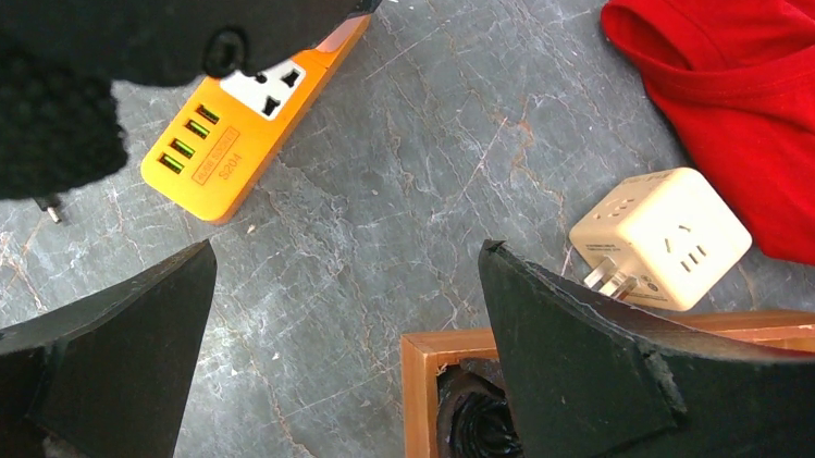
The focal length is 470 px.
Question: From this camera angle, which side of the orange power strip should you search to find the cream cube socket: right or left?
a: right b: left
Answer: a

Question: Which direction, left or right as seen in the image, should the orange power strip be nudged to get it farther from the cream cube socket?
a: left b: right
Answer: a

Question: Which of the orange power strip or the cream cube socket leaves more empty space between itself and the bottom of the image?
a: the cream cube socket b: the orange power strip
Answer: b

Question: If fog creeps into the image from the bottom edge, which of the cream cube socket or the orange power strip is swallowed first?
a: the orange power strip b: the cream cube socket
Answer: b

